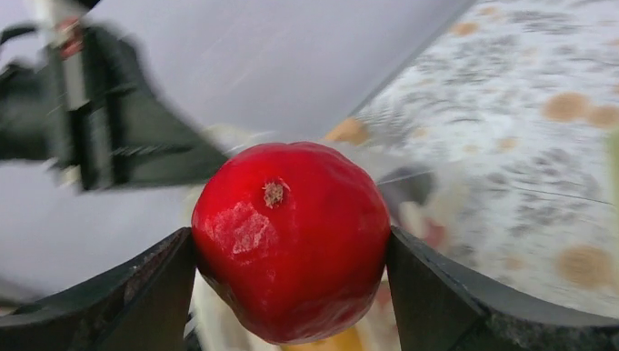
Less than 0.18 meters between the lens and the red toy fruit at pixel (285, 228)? yes
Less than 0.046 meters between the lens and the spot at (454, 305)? no
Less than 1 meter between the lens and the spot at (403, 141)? yes
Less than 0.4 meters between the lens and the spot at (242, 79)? no
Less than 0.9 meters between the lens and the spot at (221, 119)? yes
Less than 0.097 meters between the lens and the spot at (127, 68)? no
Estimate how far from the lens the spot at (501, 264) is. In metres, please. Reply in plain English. In this image, the depth of the spot at (501, 264) is roughly 0.378 meters.
